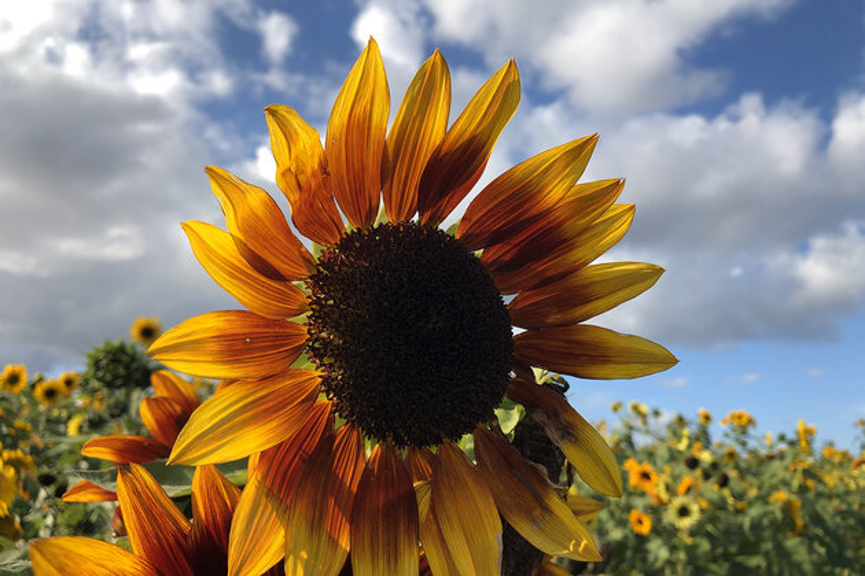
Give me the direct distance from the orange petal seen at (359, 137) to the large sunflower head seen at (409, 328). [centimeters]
About 6.0 cm

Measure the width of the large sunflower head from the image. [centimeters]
About 15.2 cm

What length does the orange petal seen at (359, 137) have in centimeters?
About 5.6 cm

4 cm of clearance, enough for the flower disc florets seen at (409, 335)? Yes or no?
No

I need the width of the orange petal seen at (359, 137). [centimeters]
About 1.7 cm

